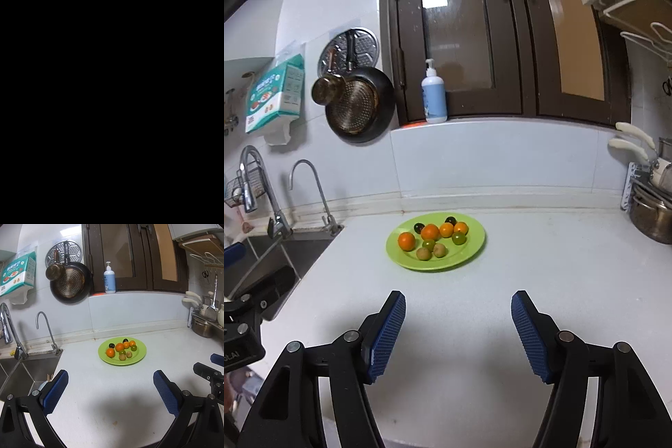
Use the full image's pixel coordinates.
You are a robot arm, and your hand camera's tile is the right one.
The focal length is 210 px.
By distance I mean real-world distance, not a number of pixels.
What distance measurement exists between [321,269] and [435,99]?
1.650 ft

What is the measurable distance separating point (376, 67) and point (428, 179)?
36.4 centimetres

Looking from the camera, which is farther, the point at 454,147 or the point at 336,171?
the point at 336,171

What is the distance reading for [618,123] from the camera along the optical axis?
1.229 ft

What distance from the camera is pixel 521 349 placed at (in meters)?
0.234

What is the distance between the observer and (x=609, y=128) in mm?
473

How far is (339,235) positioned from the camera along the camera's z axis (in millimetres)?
558

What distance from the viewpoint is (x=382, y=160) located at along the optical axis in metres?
0.573

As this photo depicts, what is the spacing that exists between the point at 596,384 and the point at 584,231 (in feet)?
1.235

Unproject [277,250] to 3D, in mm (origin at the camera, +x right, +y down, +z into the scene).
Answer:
(-648, 88, 607)

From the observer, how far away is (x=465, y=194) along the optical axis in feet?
1.938

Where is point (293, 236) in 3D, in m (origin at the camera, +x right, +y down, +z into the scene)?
(-0.573, 0.036, 0.634)

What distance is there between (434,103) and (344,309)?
1.677 feet

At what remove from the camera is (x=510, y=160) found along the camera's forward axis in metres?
0.533

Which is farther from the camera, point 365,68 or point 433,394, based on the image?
point 365,68

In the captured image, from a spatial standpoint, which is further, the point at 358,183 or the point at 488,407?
the point at 358,183

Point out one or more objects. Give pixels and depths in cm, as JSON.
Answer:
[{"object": "green plate", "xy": [469, 249], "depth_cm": 41.4}]

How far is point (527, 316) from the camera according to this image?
8.7 centimetres
